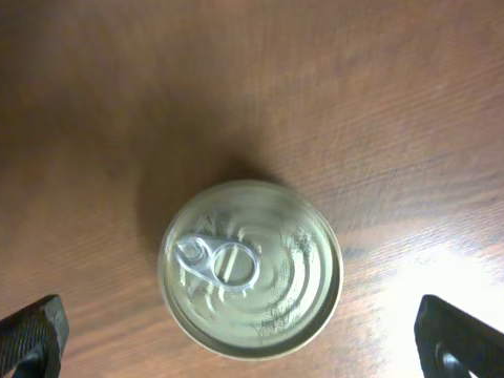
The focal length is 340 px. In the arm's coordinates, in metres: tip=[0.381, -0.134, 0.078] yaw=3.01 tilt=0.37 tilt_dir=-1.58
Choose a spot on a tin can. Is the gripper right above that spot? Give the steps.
Tin can: at (251, 267)
Spot straight below the gripper: (248, 262)
Error right in the image ≈ 0.001 m
Error up in the image ≈ -0.003 m
Image right, in the arm's axes = (cos(yaw), sin(yaw)) = (cos(3.01), sin(3.01)) = (-0.991, 0.131)
Image up, in the arm's axes = (-sin(yaw), cos(yaw)) = (-0.131, -0.991)
Move = error right · image right + error up · image up = 0.001 · (-0.991, 0.131) + (-0.003) · (-0.131, -0.991) = (-0.001, 0.003) m
Target = tip + move = (0.381, -0.134) + (-0.001, 0.003) = (0.380, -0.131) m
Distance to move = √((-0.001)² + 0.003²) = 0.003 m
Lined up (within 0.02 m)? 0.003 < 0.02, so yes
